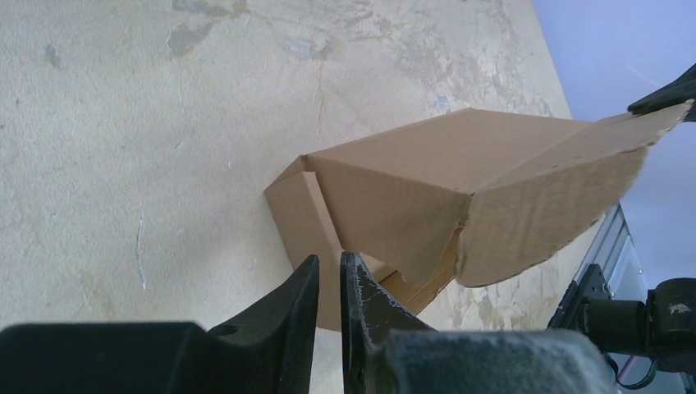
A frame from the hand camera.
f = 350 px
Relative to the surface at (37, 74), how far back does the surface at (548, 35) sit, in cm?
43.7 centimeters
What is the distance between the camera and the surface at (515, 217), in cm?
11.8 centimeters
What distance separates the surface at (354, 160) from the camera, in cm?
16.6 centimeters
Between the surface at (505, 78) and the surface at (279, 208), which is at greater depth?
The surface at (505, 78)
camera to the surface at (250, 137) distance pls
Report lengths in cm.
21.5 centimeters
